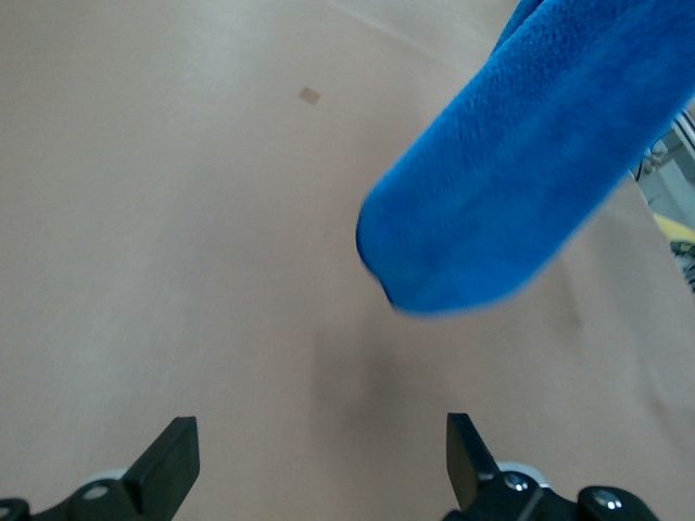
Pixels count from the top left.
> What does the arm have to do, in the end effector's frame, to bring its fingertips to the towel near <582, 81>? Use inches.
4.3 inches to the right, then 5.5 inches up, then 1.0 inches forward
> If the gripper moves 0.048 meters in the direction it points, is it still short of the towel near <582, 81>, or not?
No
